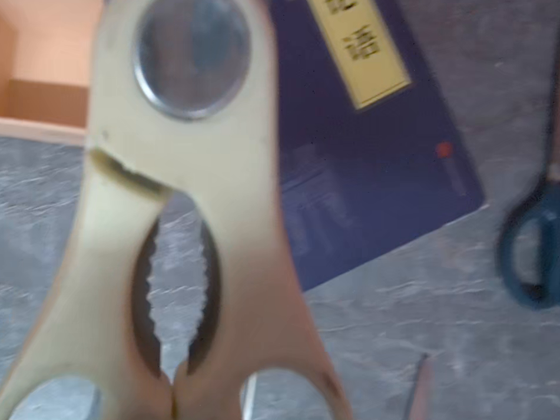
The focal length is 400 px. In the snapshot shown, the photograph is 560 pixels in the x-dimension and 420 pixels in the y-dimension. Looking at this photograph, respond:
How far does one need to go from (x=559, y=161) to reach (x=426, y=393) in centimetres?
15.1

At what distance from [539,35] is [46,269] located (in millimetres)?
331

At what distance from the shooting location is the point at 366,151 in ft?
0.852

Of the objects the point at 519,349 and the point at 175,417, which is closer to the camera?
the point at 175,417

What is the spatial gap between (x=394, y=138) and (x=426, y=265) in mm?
75

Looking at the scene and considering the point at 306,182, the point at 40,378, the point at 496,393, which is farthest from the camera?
the point at 496,393

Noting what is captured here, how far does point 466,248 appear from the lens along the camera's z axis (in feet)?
0.924

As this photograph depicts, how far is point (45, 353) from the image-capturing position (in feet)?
0.199

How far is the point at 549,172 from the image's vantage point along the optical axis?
29.2 cm

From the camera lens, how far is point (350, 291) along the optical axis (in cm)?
26.5

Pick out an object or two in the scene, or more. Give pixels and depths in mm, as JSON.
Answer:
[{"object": "dark blue book", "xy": [361, 92], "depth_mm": 260}]

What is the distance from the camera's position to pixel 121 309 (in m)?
0.064

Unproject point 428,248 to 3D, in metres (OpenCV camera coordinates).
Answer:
(0.085, 0.023, 0.277)

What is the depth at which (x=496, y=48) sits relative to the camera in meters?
0.292

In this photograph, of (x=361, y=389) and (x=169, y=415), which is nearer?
(x=169, y=415)

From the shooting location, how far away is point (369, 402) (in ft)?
0.863

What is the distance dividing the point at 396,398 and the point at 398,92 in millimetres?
171

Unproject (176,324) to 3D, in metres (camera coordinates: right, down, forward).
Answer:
(-0.065, 0.067, 0.239)
